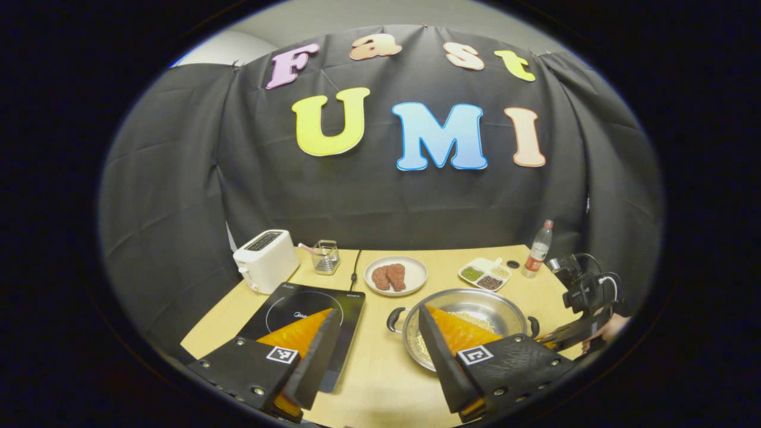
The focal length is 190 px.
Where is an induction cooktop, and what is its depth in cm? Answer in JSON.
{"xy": [297, 301], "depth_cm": 45.7}
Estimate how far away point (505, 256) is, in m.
0.697
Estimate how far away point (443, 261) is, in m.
0.723
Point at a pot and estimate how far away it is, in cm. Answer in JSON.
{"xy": [477, 304], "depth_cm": 41.6}
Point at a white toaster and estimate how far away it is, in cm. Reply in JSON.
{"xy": [265, 257], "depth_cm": 51.9}
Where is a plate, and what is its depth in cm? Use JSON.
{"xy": [416, 271], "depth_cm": 65.5}
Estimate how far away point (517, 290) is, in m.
0.476
